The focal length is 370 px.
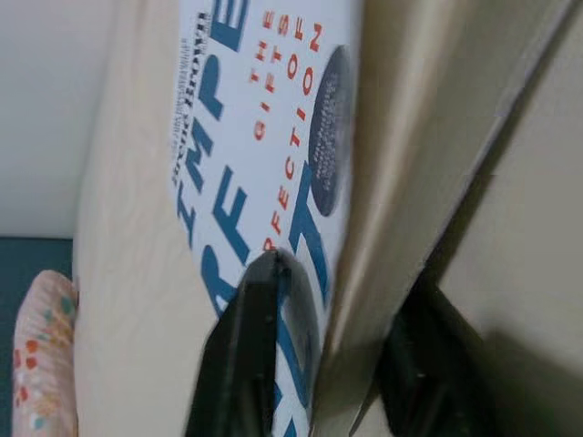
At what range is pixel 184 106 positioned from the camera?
209 millimetres

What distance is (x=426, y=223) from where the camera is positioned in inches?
2.65

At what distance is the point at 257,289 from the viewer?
78mm

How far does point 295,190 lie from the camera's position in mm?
103

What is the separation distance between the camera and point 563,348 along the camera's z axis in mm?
67

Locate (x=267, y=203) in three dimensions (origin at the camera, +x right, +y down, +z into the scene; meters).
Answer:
(-0.008, -0.003, 0.121)

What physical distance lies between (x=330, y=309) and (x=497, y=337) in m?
0.034

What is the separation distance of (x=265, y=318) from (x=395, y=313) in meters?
0.026

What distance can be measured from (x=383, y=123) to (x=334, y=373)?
2.09 inches

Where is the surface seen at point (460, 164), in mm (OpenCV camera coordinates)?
(31, -9, 67)

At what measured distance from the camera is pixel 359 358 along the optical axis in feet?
0.251

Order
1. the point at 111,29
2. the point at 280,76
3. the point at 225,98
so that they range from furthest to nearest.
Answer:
the point at 111,29 → the point at 225,98 → the point at 280,76

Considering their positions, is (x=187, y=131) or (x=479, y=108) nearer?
(x=479, y=108)

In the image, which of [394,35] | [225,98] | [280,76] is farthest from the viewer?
[225,98]

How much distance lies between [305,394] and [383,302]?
3.5cm

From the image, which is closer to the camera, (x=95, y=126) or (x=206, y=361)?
(x=206, y=361)

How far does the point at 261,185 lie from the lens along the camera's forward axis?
0.413 feet

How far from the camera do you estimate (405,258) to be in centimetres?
6.9

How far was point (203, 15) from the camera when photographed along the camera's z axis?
0.190m

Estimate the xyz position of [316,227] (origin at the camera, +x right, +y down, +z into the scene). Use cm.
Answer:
(0.6, 0.3, 8.3)

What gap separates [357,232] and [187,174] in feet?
0.498

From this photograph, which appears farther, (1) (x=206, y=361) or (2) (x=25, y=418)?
(2) (x=25, y=418)

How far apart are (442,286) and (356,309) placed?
0.076 feet
